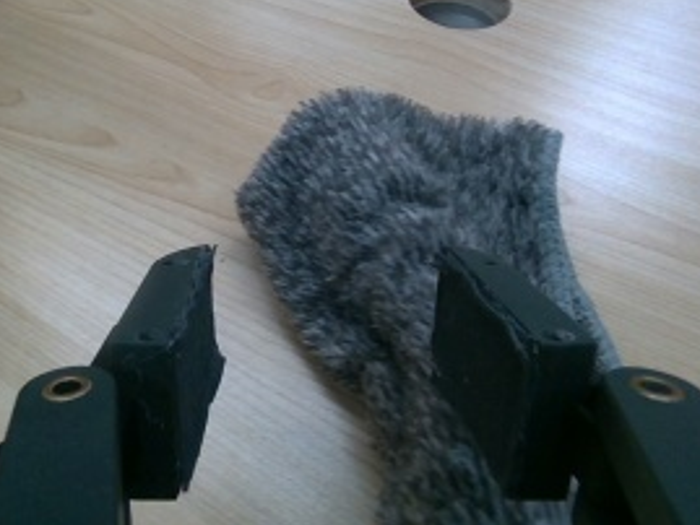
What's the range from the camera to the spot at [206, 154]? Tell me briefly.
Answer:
Approximately 8.4 in.
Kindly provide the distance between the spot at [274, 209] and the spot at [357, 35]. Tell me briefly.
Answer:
roughly 5.3 in
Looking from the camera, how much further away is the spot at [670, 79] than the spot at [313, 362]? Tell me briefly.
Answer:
The gap is 3.5 in.
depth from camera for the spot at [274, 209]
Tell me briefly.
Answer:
6.5 in from the camera.
